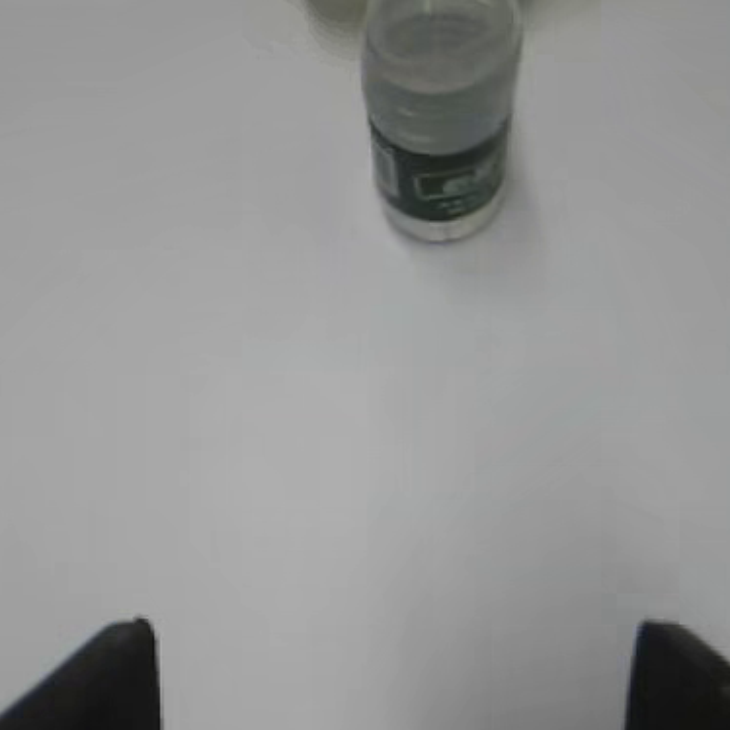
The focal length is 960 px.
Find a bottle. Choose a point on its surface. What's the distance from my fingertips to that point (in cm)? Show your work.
Where the fingertips would meet: at (385, 687), depth ≈ 12.0 cm
Bottle: at (438, 57), depth ≈ 32.9 cm
Forward = object depth − fingertip depth = 32.9 − 12.0 = 20.9 cm
Right of the fingertips ≈ 2.2 cm
Down from the fingertips ≈ -16.0 cm
Distance = √(forward² + right² + down²) = √(20.9² + 2.2² + (-16.0)²) = 26.4 cm
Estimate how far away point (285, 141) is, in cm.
46.1
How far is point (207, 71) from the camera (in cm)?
47.6
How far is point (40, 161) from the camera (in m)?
0.471
